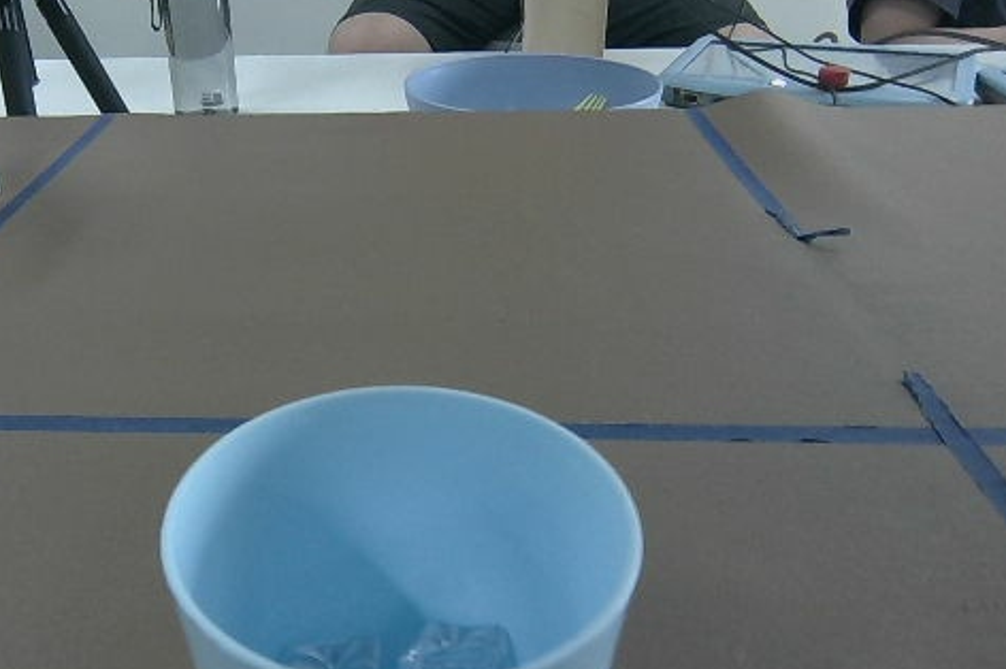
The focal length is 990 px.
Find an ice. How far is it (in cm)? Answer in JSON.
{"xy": [448, 655], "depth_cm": 20.1}
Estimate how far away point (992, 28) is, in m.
1.354
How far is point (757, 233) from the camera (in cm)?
48.1
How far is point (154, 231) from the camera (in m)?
0.510
